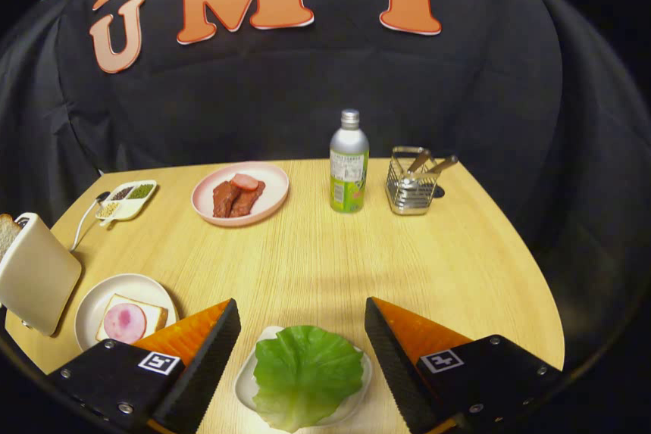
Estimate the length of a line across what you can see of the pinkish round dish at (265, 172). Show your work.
Actual size: about 21.1 cm
Edges: (194, 209), (288, 178)
Apparent size = sqrt((288 - 194)^2 + (209 - 178)^2) = 99 px
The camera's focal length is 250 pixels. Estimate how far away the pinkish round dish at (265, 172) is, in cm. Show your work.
Distance from the camera = focal length * actual size / apparent size = 250 * 21.1 / 99 = 53.3 cm
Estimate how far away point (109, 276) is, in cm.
33.9
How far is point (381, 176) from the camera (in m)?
0.539
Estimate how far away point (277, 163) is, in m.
0.634
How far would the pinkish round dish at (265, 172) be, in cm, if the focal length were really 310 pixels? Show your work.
Distance from the camera = focal length * actual size / apparent size = 310 * 21.1 / 99 = 66.1 cm
